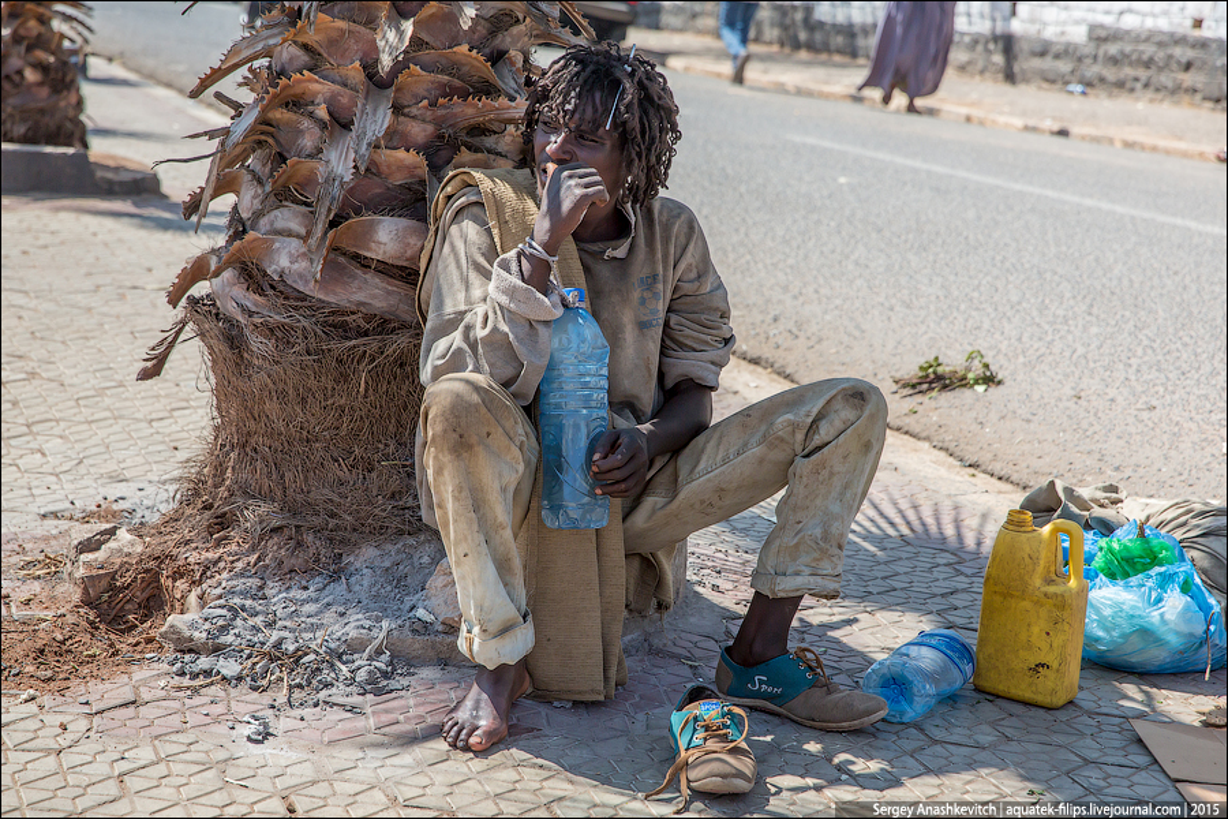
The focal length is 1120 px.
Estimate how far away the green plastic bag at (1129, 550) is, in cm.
294.5
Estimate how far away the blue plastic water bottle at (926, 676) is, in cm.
250.8
